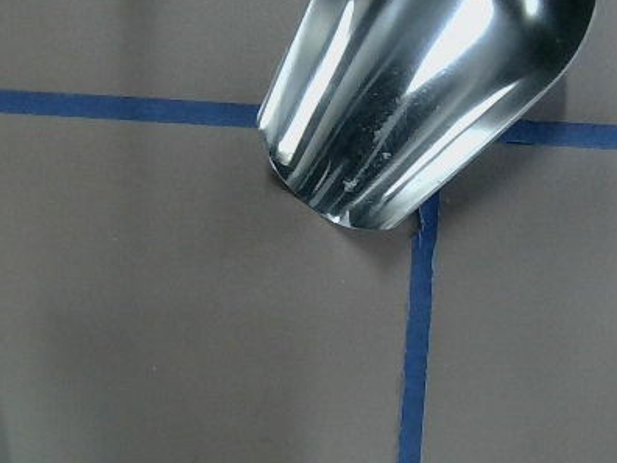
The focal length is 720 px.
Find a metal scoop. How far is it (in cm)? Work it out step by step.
Position in the image: (443, 21)
Endpoints: (312, 0), (533, 102)
Size in the image = sqrt((533 - 312)^2 + (102 - 0)^2) = 243 px
Real size ≈ 9.3 cm
Depth = focal length * real size / size in the image = 720 * 9.3 / 243 = 27.6 cm
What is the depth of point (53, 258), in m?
0.314
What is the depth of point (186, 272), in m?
0.312
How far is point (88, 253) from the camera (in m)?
0.313
